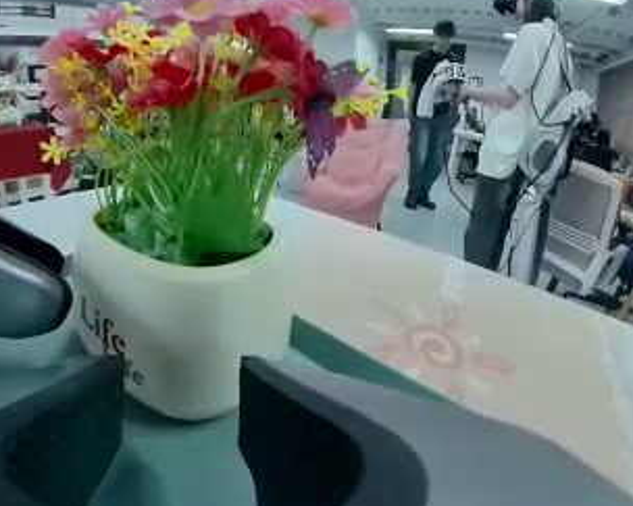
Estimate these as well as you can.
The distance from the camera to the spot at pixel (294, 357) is 20 centimeters.
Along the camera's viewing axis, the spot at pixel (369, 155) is 214 centimeters out.
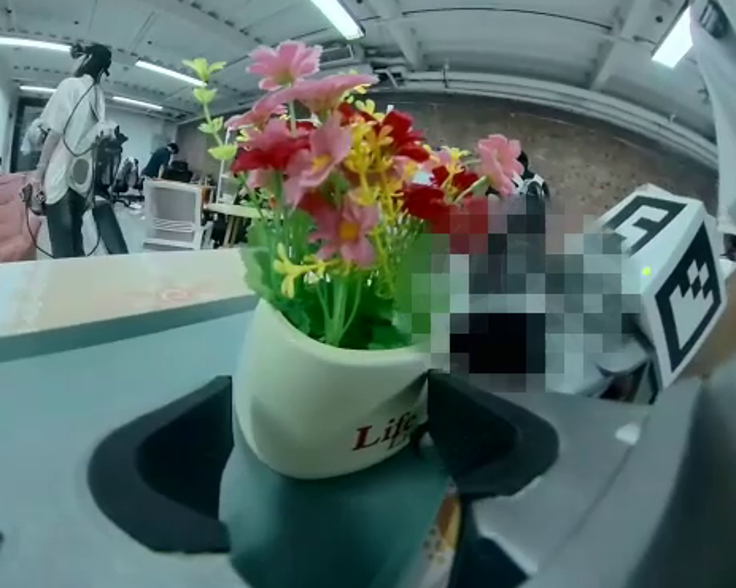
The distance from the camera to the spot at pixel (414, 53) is 182 centimeters.
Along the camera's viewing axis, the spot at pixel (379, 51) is 207 centimeters out.
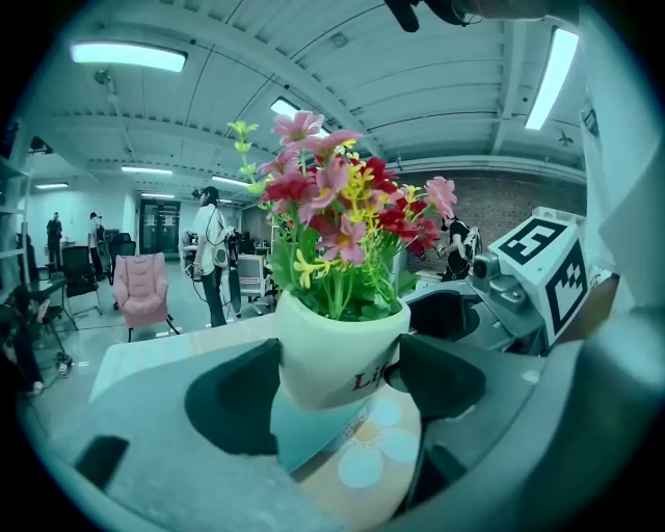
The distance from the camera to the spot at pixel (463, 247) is 137 centimeters.
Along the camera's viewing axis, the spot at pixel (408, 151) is 238 centimeters out.
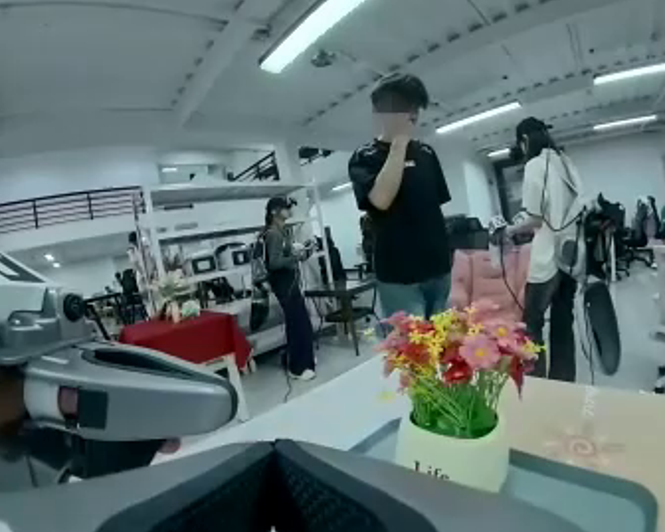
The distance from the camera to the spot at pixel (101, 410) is 10 centimeters.
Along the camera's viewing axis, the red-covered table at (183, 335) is 156 centimeters out.
